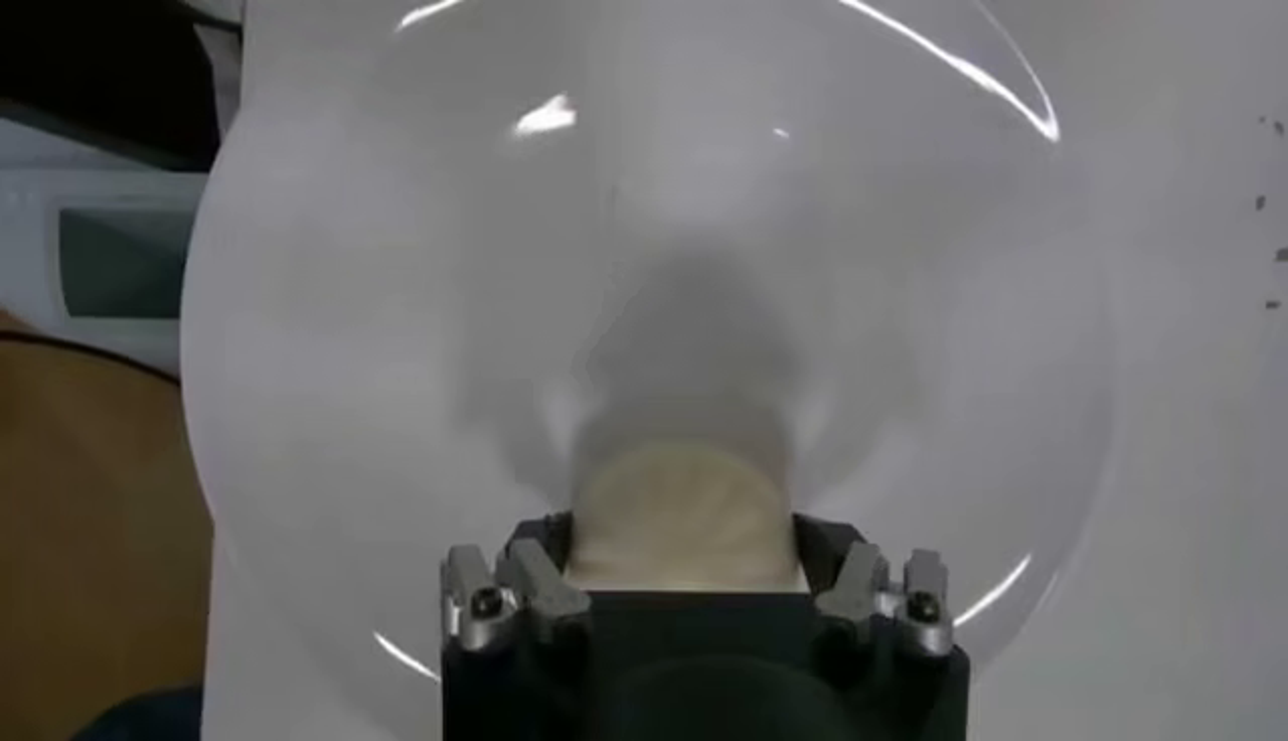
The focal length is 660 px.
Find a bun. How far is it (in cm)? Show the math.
Location: (683, 514)
Endpoints: (574, 517), (791, 517)
Size in pixels = 791 - 574 = 217 px
True size ≈ 7.6 cm
Distance from the camera = focal length · true size / size in pixels = 660 · 7.6 / 217 = 23.1 cm
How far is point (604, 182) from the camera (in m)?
0.244
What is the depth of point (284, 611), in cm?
21.9
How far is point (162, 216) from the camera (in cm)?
75.0
